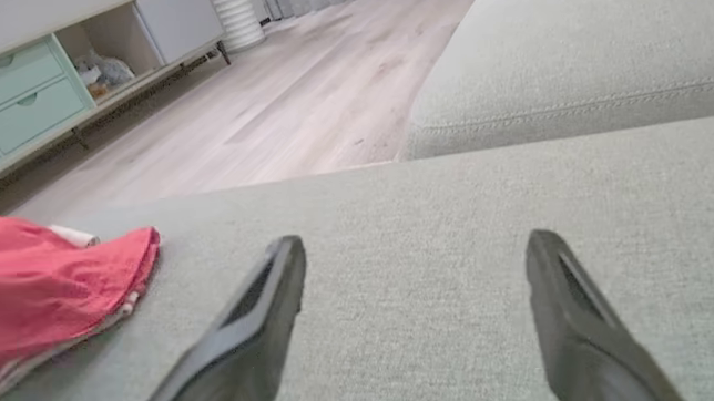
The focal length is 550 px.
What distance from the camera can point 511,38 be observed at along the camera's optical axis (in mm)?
614

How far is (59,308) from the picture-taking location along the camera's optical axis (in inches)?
12.39

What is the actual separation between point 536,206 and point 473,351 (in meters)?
0.105

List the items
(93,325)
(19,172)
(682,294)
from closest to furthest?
1. (682,294)
2. (93,325)
3. (19,172)

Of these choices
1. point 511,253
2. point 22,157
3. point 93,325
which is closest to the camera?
point 511,253

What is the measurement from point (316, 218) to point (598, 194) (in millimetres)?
175

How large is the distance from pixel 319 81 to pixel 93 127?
1.367 m

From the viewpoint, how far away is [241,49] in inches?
135.45

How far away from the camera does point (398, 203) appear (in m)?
0.341

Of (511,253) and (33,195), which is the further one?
(33,195)

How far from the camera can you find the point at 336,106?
6.095 feet

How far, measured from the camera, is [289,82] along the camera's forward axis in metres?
2.352

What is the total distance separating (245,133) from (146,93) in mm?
1539

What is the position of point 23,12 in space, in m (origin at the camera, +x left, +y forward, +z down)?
(1.438, 2.493, -0.814)

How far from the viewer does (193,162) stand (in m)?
1.844

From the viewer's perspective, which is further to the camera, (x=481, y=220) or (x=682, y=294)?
(x=481, y=220)

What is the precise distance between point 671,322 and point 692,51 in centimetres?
37.3

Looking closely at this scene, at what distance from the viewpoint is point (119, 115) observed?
293.7 cm

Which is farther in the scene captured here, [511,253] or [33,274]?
[33,274]

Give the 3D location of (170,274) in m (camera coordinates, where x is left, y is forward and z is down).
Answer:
(0.119, 0.363, 0.048)

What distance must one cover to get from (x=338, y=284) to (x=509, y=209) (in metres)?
0.098

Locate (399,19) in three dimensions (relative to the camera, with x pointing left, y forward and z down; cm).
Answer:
(-21.5, 272.9, -90.1)

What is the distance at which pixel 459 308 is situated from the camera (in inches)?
9.18
